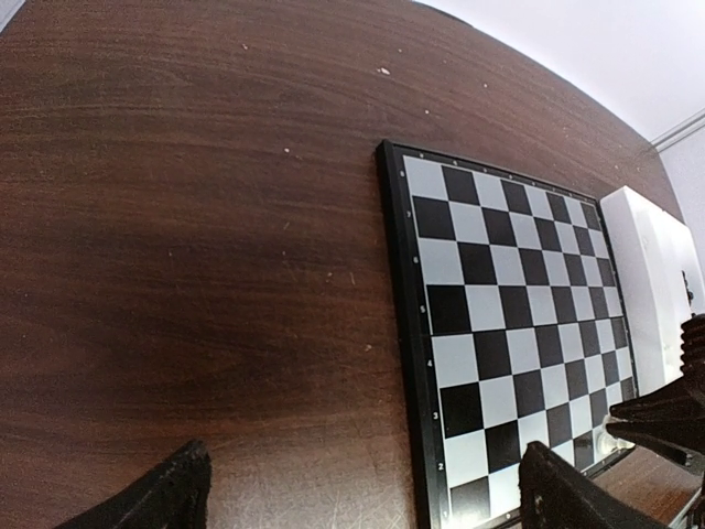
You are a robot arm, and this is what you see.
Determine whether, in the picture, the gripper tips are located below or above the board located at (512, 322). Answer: Below.
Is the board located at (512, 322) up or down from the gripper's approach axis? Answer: Down.
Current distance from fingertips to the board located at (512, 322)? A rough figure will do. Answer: 19cm.
